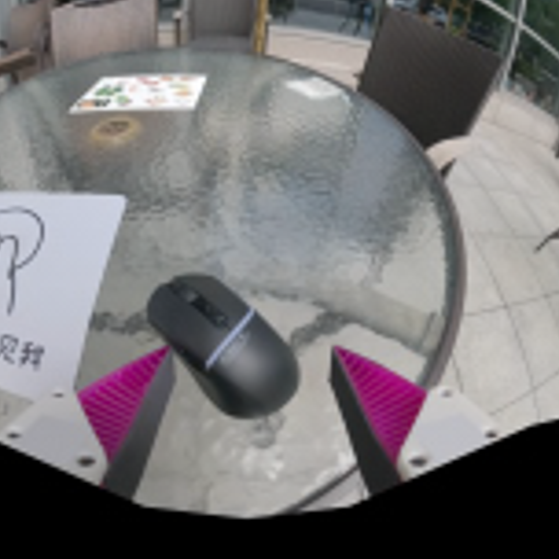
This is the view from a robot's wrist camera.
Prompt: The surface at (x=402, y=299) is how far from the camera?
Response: 27.1 cm

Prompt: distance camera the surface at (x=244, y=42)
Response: 182.7 cm

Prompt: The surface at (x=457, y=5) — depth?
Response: 201.1 cm

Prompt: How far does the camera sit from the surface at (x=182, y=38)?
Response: 163.0 cm

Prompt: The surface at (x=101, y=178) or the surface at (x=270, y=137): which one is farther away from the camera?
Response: The surface at (x=270, y=137)

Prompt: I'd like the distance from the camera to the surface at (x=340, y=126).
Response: 43.6 cm

